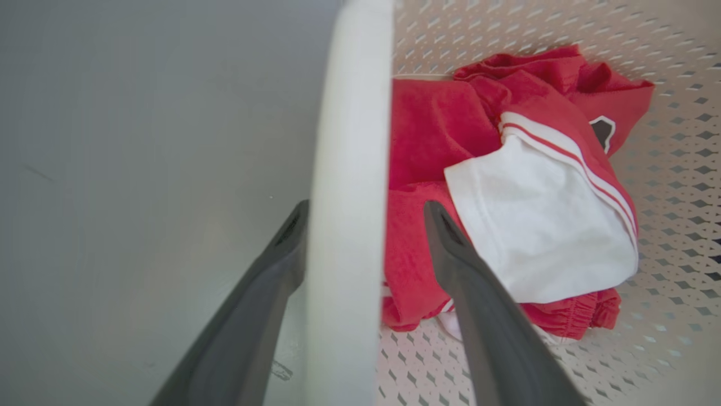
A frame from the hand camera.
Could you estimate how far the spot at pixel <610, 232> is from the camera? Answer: ~0.145 metres
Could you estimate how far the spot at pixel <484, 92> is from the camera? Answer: ~0.150 metres
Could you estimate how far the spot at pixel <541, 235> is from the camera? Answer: ~0.143 metres
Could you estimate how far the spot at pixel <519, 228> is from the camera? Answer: ~0.139 metres
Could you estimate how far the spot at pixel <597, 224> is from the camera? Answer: ~0.143 metres
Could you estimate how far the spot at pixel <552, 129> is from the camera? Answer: ~0.132 metres
